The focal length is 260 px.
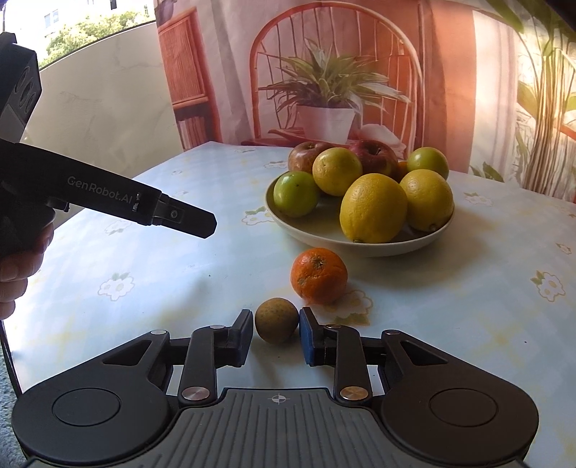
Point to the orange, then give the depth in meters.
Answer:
(319, 275), 0.167 meters

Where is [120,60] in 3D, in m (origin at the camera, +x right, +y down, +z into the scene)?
(-0.586, -0.718, 0.691)

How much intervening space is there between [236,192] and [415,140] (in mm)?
386

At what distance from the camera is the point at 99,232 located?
32.4cm

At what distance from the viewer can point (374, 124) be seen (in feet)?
1.603

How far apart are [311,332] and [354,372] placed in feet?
0.128

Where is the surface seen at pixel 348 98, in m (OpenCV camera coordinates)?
(0.150, -0.319, 0.482)

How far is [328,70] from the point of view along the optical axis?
46.3 centimetres

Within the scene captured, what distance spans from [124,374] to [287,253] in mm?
184

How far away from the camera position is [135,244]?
282mm

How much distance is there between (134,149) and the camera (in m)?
0.910

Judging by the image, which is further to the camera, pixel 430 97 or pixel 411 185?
pixel 430 97

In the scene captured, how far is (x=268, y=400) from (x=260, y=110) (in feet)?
2.245

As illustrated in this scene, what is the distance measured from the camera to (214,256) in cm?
24.2

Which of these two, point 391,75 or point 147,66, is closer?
point 391,75

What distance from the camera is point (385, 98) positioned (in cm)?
44.2

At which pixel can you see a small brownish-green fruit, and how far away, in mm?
(276,326), 131 mm

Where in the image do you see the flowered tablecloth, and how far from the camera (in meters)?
[468,288], 0.169 meters

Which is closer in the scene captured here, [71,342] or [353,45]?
[71,342]

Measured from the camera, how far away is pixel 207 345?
82 millimetres

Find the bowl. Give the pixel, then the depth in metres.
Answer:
[360, 248], 0.189 metres
